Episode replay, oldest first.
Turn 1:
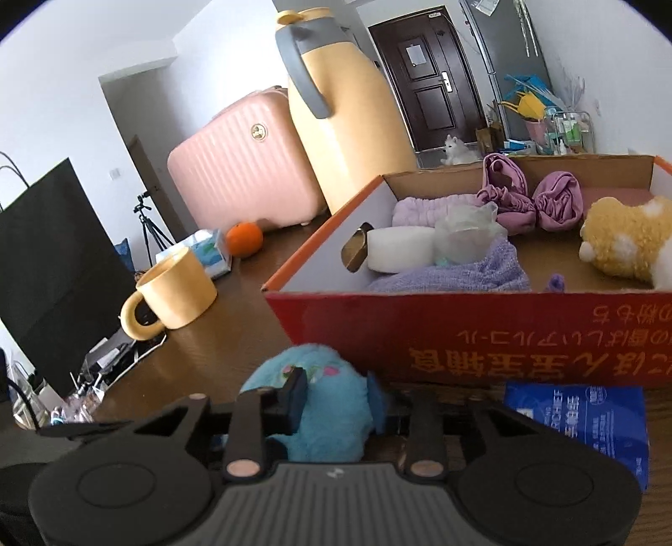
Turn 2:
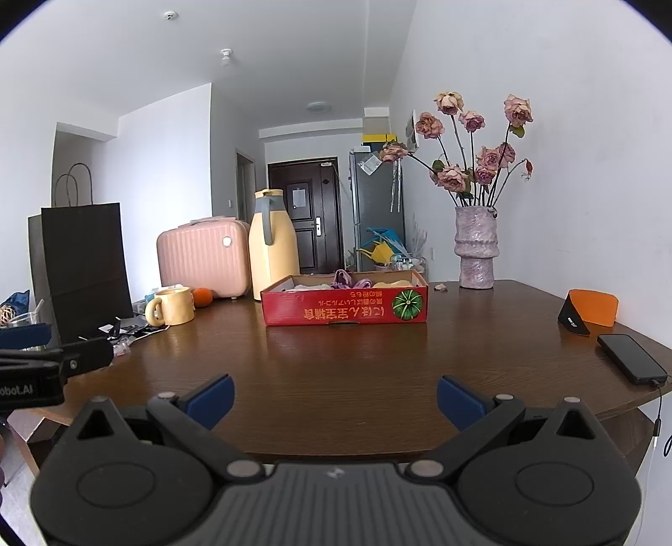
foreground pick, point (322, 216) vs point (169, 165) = point (169, 165)
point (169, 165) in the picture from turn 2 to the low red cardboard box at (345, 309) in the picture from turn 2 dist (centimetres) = 324.7
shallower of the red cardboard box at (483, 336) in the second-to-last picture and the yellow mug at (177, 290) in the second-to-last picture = red cardboard box
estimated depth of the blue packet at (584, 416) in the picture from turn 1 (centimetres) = 9.7
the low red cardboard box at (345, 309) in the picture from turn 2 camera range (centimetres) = 60.6
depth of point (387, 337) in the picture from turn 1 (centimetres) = 16.6
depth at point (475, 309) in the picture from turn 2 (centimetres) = 65.2
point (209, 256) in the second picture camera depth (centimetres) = 88.0
